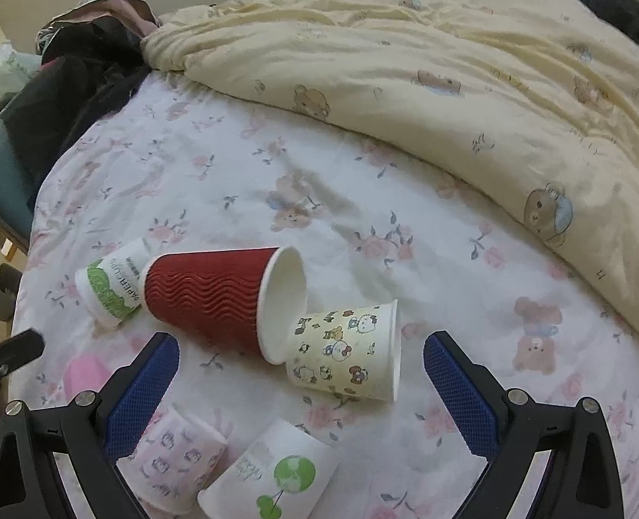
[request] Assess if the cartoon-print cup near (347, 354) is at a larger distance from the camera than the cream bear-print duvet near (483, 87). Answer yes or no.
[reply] no
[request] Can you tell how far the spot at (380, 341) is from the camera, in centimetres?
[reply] 17
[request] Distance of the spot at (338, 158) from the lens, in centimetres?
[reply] 31
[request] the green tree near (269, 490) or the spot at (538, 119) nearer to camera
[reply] green tree near (269, 490)
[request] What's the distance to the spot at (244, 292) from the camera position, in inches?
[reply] 7
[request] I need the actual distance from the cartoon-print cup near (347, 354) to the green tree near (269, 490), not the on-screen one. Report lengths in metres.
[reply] 0.09
